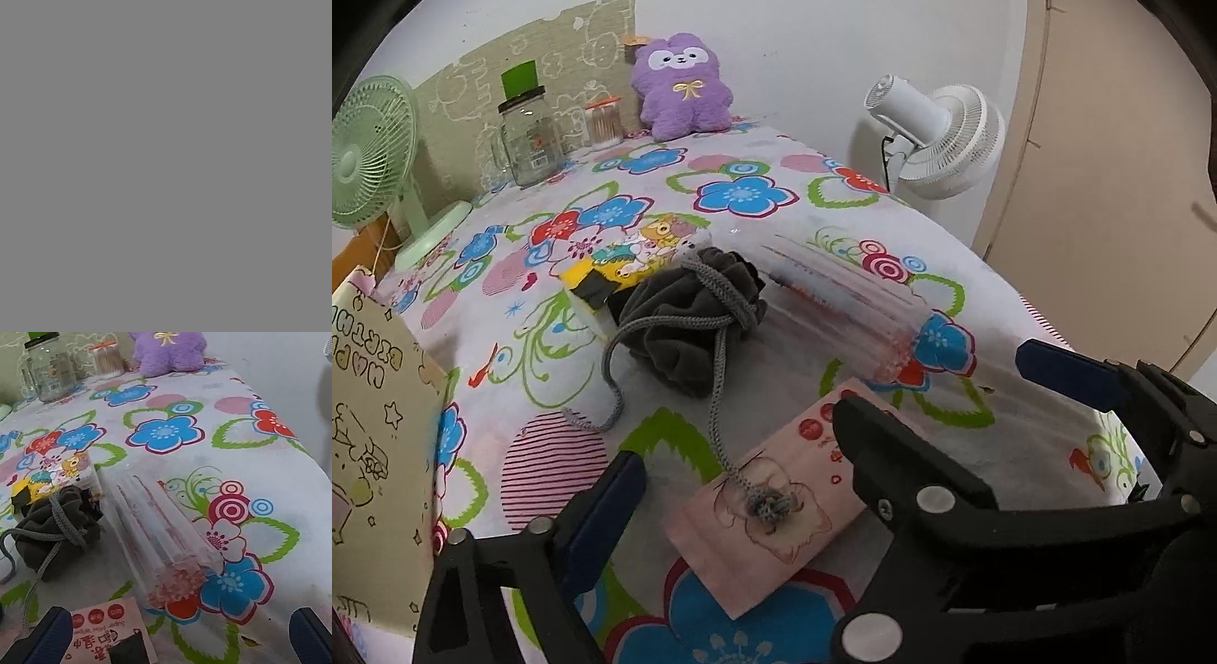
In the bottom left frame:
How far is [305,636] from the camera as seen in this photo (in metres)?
0.09

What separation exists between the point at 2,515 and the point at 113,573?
0.480 ft

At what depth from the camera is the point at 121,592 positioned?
0.480ft

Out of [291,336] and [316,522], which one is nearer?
[316,522]

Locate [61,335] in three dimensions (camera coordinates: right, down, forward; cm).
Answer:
(-24.9, -39.3, 54.3)

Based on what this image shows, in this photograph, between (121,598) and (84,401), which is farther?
(84,401)

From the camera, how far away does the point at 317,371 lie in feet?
1.98

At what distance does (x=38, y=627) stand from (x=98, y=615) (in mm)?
50

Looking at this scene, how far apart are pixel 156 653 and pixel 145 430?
9.22 inches

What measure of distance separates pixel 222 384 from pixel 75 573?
34.6 cm

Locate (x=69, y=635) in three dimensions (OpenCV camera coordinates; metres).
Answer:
(-0.041, 0.056, 0.101)

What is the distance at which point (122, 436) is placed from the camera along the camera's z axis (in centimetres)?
29.6

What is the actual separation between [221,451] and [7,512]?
20.6 centimetres

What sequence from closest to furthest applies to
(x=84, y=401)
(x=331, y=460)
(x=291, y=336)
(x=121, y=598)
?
(x=121, y=598), (x=84, y=401), (x=291, y=336), (x=331, y=460)

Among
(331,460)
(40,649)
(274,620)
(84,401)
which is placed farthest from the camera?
(331,460)

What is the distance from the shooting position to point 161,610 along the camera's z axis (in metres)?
0.13

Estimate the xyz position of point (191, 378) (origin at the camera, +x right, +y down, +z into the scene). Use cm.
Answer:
(4.1, -20.3, 43.7)

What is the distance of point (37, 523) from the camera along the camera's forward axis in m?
0.16

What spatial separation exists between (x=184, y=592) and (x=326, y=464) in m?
0.84

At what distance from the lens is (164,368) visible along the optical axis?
47.2 centimetres

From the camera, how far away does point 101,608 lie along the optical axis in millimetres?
137

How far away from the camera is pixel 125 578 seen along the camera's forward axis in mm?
154

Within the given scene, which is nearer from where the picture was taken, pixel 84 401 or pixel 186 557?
pixel 186 557
